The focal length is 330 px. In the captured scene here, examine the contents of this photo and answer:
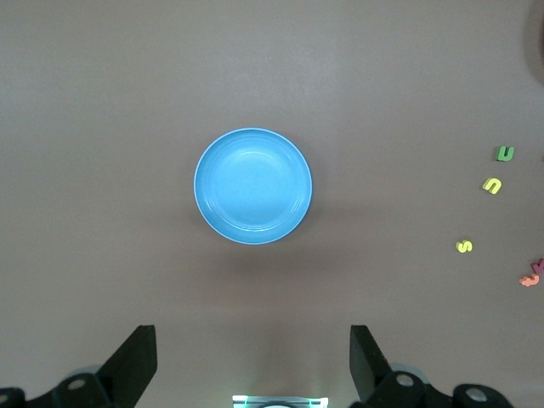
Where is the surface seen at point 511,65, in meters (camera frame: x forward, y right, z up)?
(0.524, 0.379, 0.227)

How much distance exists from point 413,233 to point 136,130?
513mm

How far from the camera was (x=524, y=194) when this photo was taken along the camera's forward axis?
57.0 cm

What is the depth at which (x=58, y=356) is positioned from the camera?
65.2 cm

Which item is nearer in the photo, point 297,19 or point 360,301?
point 297,19

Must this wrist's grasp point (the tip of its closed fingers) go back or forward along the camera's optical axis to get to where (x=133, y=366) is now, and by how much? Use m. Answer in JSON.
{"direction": "back", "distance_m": 0.039}

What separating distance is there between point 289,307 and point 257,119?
0.35 m

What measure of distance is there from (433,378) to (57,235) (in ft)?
2.55

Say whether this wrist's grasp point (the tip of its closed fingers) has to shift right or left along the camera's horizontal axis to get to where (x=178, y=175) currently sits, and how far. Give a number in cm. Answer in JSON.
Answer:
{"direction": "left", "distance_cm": 15.6}

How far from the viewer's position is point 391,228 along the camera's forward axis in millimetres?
585

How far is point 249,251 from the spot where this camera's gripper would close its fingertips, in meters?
0.43

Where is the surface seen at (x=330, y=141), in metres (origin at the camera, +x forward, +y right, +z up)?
(0.553, 0.093, 0.111)

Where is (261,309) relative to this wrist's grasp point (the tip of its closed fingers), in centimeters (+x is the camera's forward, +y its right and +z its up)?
(45.9, -1.5, -13.1)

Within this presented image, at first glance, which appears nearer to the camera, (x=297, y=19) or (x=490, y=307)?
(x=297, y=19)

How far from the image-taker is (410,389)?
99 mm

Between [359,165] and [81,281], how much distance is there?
553 millimetres

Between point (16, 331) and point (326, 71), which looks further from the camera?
point (16, 331)

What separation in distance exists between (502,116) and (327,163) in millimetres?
299

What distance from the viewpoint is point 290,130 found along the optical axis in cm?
54.9

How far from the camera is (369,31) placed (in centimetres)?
51.3

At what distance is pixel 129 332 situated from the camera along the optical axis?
2.093 feet

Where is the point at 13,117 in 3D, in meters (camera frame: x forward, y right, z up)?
(0.548, -0.439, 0.151)

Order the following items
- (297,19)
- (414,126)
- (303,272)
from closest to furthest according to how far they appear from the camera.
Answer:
1. (297,19)
2. (414,126)
3. (303,272)

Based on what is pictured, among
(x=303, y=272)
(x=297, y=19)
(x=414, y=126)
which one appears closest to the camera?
(x=297, y=19)

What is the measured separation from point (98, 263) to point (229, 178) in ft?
0.97

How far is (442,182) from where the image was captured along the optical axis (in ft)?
1.86

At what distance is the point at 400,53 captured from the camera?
520 mm
